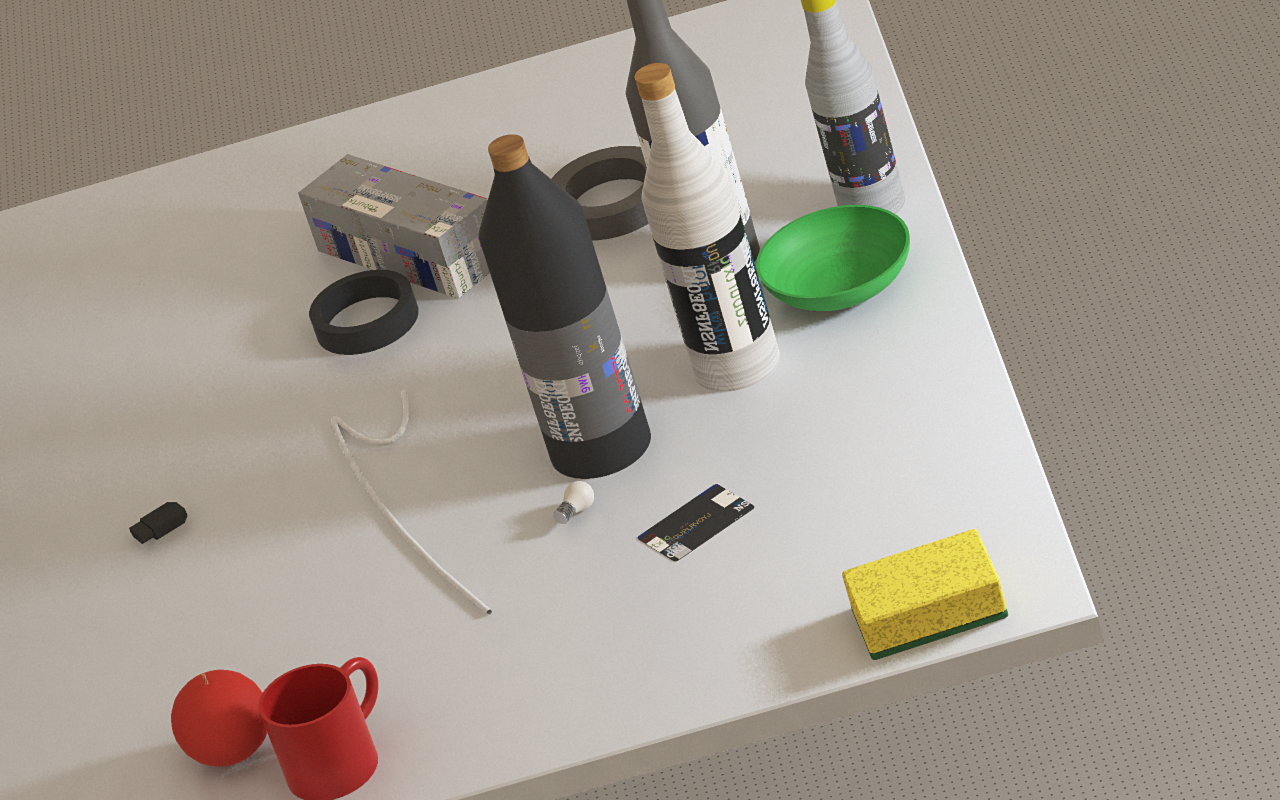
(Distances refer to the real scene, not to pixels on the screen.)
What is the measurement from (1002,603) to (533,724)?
1.247ft

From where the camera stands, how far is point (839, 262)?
4.006 metres

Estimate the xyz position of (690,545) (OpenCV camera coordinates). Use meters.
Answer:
(0.041, 0.118, 3.737)

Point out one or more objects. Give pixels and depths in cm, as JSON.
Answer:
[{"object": "sponge", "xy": [925, 594], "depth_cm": 354.9}]

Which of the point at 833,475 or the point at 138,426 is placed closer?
the point at 833,475

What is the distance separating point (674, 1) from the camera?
244.34 inches

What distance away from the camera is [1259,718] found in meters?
4.748

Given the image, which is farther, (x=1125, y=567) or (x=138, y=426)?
(x=1125, y=567)

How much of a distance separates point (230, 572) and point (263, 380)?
0.275 m

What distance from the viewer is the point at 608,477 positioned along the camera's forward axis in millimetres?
3842

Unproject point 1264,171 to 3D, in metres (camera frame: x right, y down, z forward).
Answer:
(0.754, -0.276, 5.540)

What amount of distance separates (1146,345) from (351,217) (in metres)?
1.438

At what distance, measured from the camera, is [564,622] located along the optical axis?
3.698m

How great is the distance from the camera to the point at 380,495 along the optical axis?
3902 mm

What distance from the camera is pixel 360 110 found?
4423 mm

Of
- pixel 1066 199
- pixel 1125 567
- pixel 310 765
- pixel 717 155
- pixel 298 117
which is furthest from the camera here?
pixel 298 117

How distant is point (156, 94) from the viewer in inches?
249.99

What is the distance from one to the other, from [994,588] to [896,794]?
1.274 m
